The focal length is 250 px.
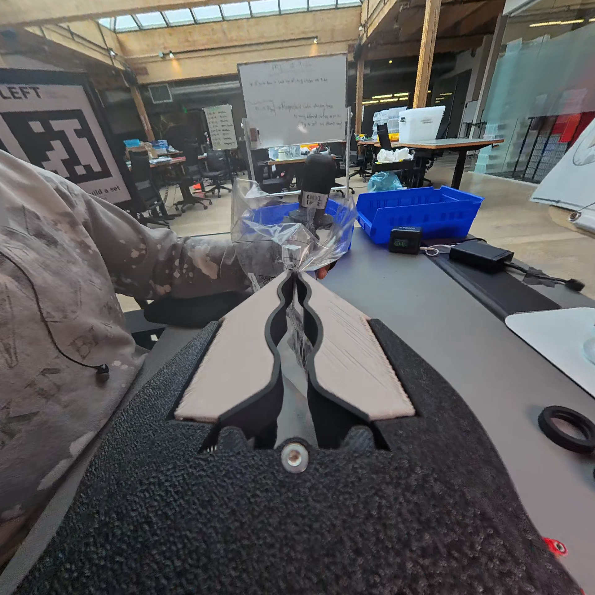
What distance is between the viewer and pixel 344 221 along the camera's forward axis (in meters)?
0.189

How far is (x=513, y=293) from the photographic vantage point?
463mm

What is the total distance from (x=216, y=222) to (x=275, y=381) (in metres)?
3.989

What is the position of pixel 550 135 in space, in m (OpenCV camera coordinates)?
(3.905, -2.507, 3.858)

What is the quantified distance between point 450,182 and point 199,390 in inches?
226.50

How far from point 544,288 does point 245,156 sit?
2.519 metres

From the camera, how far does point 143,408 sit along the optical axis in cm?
6.5

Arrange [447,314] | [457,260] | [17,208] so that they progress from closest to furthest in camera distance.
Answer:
[17,208], [447,314], [457,260]

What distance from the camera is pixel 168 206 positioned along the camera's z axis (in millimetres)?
4644

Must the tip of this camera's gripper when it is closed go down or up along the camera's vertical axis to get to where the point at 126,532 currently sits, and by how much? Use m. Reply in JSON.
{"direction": "down", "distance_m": 0.054}

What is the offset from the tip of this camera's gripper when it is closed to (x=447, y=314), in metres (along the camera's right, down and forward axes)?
(0.259, 0.044, 0.278)

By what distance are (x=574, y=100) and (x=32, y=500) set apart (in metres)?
5.856

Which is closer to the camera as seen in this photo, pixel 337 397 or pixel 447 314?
pixel 337 397

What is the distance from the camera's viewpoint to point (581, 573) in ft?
0.580

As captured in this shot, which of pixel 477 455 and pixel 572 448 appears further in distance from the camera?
pixel 572 448

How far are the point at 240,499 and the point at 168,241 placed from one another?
1.732 feet

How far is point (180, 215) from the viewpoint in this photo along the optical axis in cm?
420.6

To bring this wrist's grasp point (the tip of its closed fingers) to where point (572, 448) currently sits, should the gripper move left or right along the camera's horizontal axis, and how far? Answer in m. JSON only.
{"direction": "right", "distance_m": 0.262}

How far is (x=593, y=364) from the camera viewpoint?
1.034 ft

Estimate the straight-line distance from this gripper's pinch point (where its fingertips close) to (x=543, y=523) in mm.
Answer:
281

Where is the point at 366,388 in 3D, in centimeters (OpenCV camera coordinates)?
(2.0, 2.6, 7.1)

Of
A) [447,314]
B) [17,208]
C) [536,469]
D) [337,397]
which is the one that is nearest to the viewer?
[337,397]

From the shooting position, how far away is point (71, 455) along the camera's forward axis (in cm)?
27.1

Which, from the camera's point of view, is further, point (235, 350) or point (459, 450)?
point (235, 350)

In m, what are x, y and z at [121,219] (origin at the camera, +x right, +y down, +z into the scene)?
(-0.307, -0.136, 0.436)

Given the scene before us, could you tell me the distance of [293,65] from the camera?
2026mm

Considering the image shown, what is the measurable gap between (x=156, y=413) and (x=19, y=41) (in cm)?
771.4
